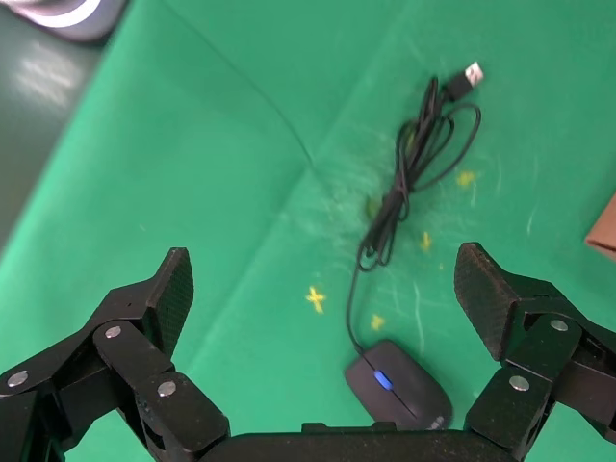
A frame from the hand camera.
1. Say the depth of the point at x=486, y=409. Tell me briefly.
It's roughly 7.5 centimetres from the lens.
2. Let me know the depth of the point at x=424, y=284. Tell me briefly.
34.9 centimetres, roughly.
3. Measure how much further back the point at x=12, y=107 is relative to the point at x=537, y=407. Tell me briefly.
Roughly 20.3 centimetres.
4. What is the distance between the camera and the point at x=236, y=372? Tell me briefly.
Maybe 34.6 centimetres.
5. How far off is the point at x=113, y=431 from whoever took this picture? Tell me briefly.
Its depth is about 34.3 centimetres.
